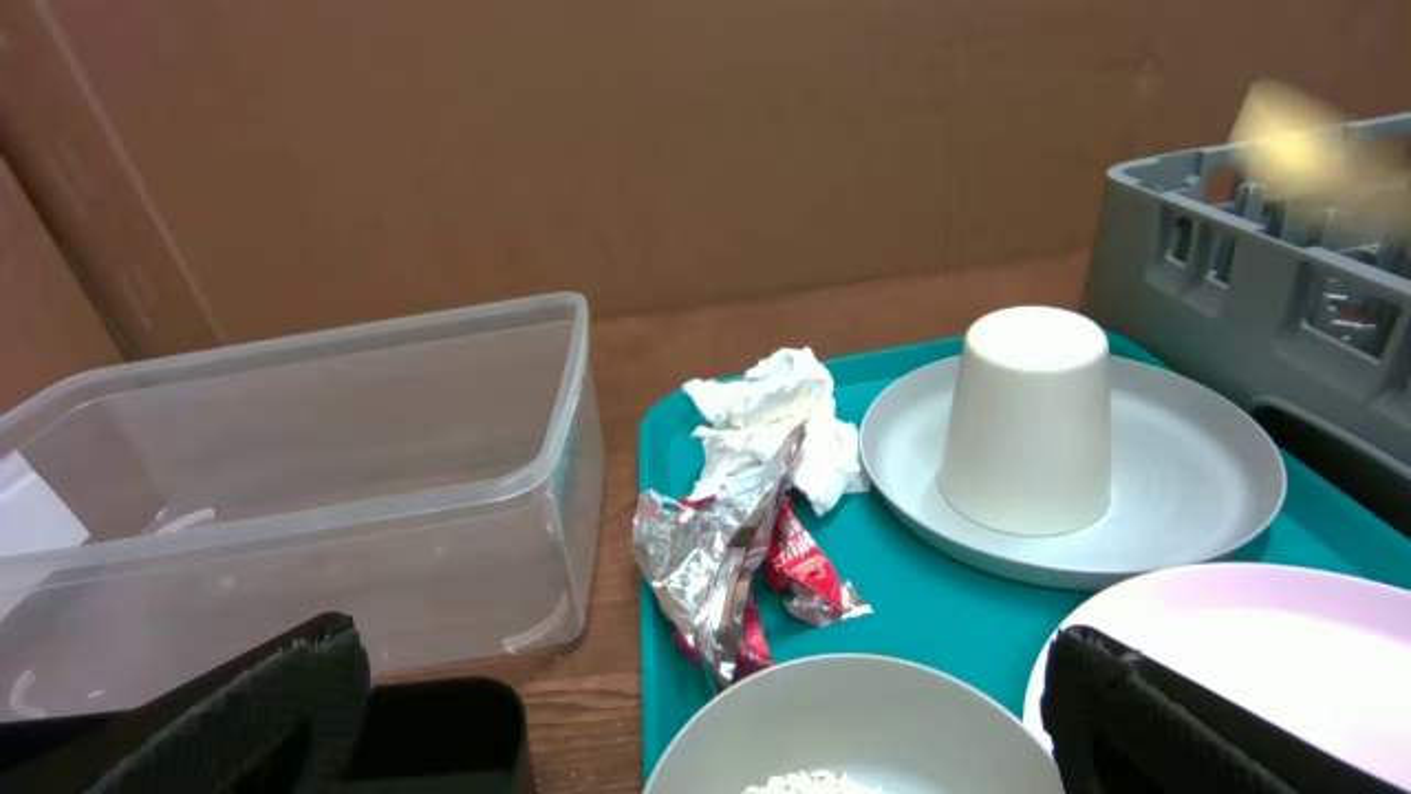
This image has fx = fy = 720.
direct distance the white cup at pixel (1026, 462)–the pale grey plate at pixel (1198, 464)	4.4 inches
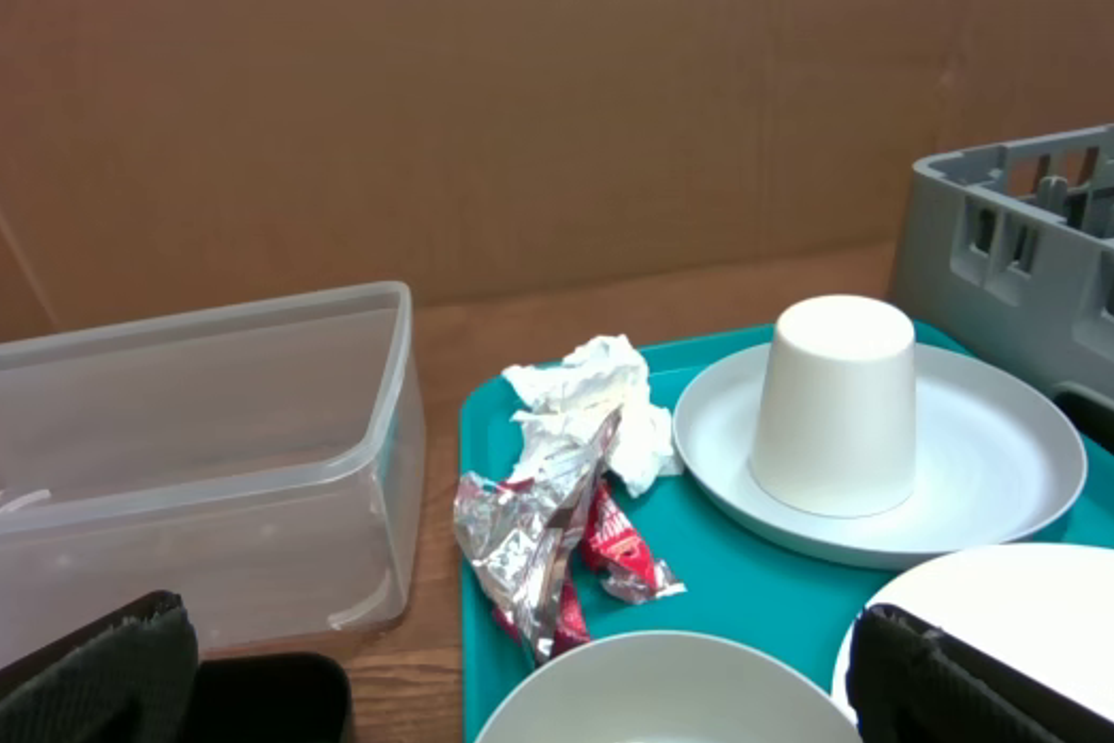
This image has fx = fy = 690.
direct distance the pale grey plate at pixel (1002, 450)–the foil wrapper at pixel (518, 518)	9.8 inches
